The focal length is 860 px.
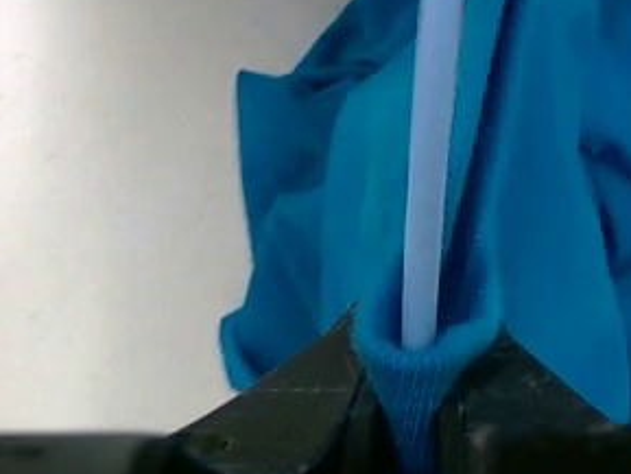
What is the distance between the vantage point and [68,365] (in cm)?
38.1

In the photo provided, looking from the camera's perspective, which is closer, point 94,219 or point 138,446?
point 138,446

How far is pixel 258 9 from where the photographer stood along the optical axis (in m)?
0.354

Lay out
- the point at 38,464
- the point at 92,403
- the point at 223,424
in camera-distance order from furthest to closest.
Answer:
the point at 92,403 > the point at 223,424 > the point at 38,464

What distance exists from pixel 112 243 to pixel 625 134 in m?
0.215

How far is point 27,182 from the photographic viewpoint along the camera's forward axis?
389mm

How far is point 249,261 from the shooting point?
1.155ft

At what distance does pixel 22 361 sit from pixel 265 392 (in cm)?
31.9

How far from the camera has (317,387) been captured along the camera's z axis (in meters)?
0.093

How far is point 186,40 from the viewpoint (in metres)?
0.365

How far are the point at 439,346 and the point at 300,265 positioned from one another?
20.1 centimetres

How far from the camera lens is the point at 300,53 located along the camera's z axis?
1.138ft

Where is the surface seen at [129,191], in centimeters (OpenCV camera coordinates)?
(-7.6, -2.0, 37.2)

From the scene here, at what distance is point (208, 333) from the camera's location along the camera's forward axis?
1.176 ft

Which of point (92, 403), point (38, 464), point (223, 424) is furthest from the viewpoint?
point (92, 403)

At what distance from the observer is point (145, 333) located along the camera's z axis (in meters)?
0.368

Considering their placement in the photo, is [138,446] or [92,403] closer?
[138,446]

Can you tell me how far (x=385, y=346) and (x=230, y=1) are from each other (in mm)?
281

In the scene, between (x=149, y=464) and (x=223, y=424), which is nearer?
(x=149, y=464)

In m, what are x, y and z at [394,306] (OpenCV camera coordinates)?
(0.011, 0.010, 0.121)

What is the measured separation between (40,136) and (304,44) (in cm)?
12.4

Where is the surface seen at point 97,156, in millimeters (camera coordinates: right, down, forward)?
(-90, -35, 378)

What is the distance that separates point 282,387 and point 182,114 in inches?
11.17
